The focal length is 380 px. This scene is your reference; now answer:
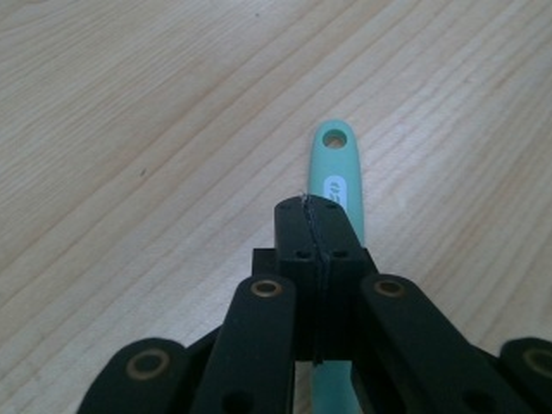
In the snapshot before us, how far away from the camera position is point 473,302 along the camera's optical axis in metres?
0.111

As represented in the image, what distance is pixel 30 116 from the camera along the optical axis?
150 mm

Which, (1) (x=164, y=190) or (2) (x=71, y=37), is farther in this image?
(2) (x=71, y=37)

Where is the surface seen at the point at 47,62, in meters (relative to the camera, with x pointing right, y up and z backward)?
(-0.099, 0.062, -0.158)

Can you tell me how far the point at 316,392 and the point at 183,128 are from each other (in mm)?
101

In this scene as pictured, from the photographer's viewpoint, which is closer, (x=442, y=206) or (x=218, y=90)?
(x=442, y=206)

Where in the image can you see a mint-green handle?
(340, 176)

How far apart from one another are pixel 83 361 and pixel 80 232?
0.142 feet

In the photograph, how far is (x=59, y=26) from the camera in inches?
6.50

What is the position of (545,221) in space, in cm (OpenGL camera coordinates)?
(8.4, -0.5, -11.7)

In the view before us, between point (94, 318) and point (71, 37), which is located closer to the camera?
point (94, 318)

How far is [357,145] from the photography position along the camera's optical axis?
0.433 feet

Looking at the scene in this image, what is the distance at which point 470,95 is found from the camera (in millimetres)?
135

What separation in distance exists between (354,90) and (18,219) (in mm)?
133

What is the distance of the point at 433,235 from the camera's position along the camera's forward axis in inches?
4.69

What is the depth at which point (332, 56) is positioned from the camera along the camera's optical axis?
146 millimetres

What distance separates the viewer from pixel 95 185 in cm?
13.6

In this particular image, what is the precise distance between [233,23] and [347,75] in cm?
5.4
